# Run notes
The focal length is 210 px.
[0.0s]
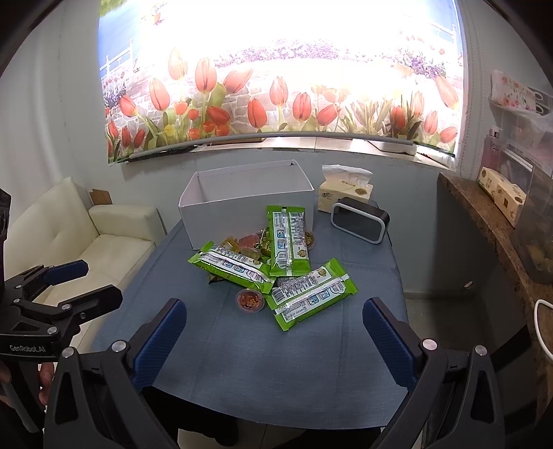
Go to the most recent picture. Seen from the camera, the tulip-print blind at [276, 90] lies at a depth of 535 mm.
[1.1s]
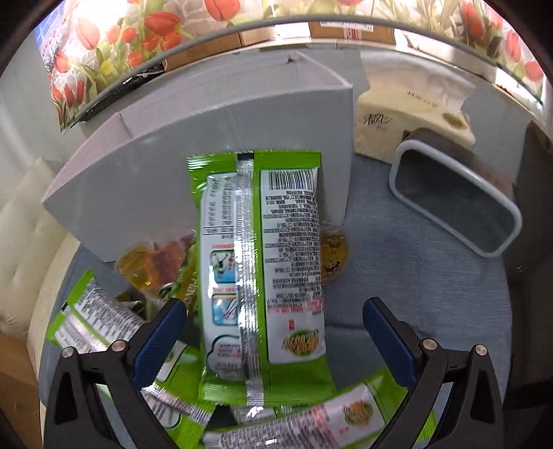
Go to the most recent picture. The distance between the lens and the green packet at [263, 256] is 105 mm.
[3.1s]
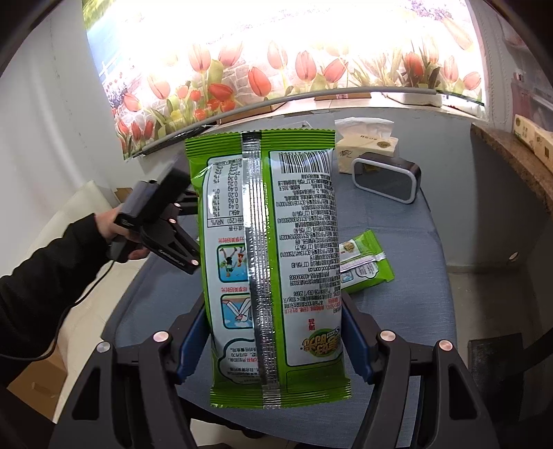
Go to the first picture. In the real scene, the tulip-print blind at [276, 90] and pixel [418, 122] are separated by 489 mm, point to point.
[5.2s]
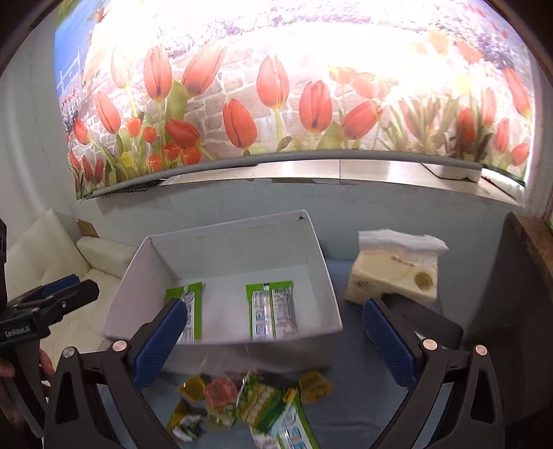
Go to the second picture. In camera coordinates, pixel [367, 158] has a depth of 226 mm.
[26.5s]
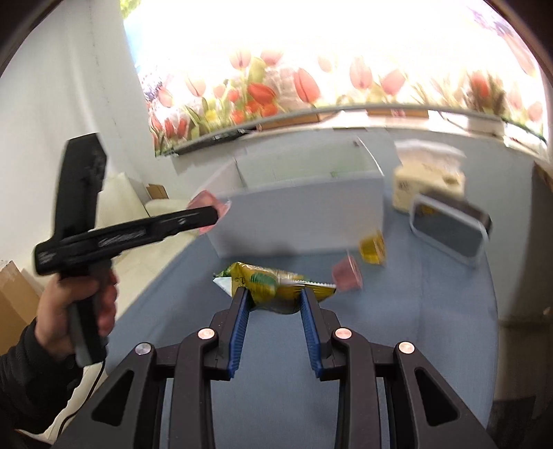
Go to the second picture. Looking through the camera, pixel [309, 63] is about 148 mm away.
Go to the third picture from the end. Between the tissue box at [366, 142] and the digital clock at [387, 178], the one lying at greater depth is the tissue box.
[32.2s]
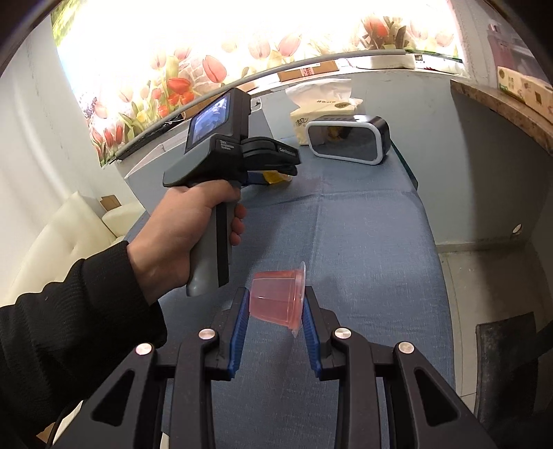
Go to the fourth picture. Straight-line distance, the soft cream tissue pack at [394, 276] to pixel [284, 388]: 204 mm.
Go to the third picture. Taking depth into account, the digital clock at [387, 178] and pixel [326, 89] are 348 mm apart.
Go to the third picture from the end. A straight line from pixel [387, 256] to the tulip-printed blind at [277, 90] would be 322 mm long.
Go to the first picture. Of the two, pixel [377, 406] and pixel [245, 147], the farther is pixel [245, 147].
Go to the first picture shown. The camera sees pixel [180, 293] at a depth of 383 mm.
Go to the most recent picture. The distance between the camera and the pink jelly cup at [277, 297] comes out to 119 mm.
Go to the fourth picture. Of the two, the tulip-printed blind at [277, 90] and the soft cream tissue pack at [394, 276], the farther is the tulip-printed blind.
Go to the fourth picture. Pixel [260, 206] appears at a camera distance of 479 mm.
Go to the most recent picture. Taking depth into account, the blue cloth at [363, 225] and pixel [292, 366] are 159 mm apart.
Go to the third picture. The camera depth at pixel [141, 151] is 739 mm.
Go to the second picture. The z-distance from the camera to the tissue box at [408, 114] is 151 mm.
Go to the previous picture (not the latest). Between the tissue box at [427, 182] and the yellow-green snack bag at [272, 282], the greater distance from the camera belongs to the tissue box.
